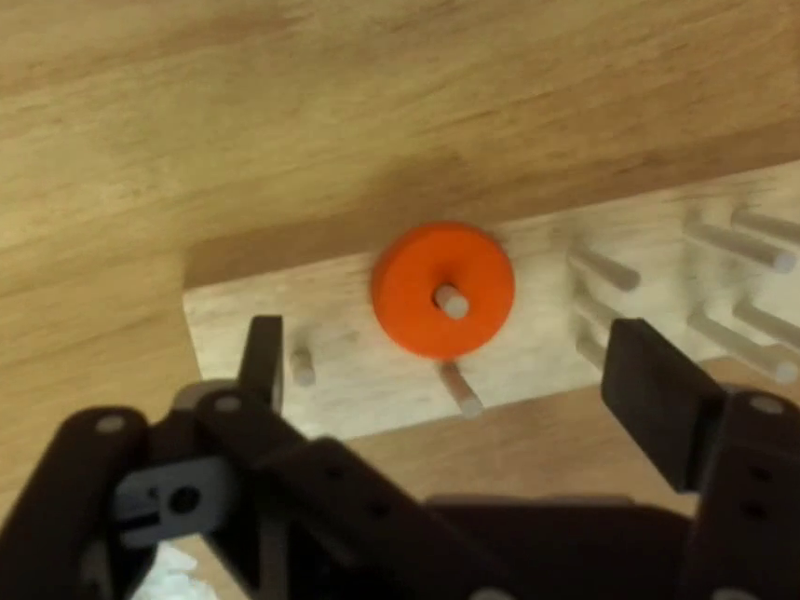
The real width of the orange disc is roughly 4 cm.
A string stretched from the orange disc at (445, 253) to the wooden board at (374, 393) would measure 5 cm.
